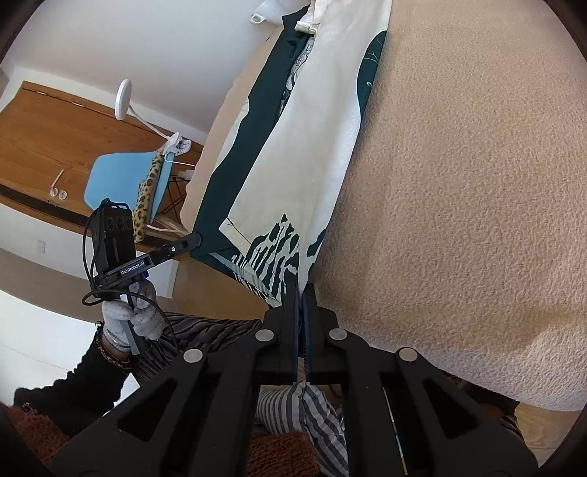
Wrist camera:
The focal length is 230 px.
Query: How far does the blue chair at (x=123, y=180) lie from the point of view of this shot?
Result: 0.827 m from the camera.
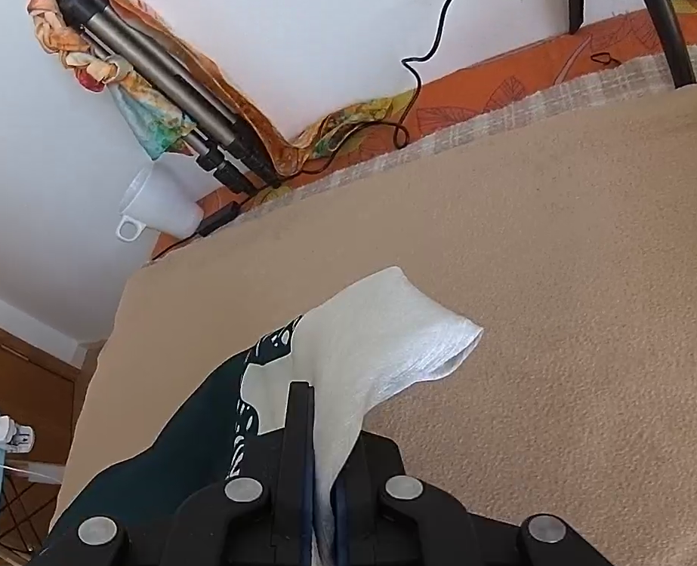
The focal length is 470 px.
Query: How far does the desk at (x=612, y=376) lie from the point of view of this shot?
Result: 0.198 m from the camera.
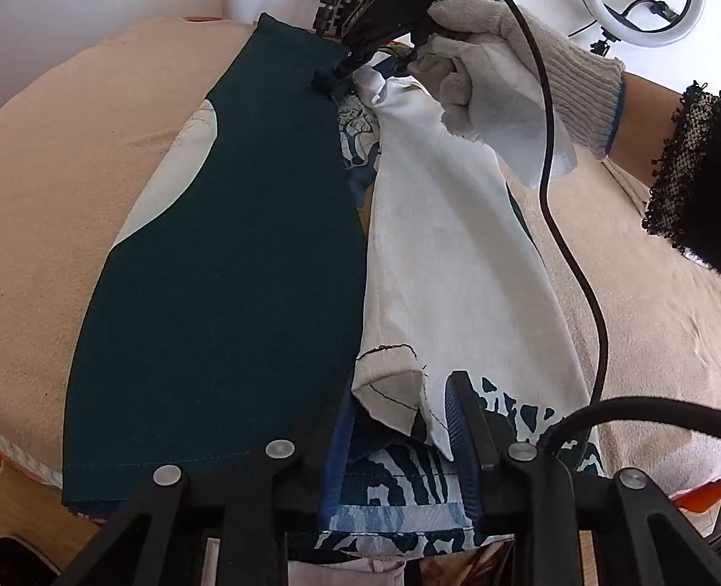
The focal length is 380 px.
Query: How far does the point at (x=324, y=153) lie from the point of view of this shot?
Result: 0.230 m from the camera.
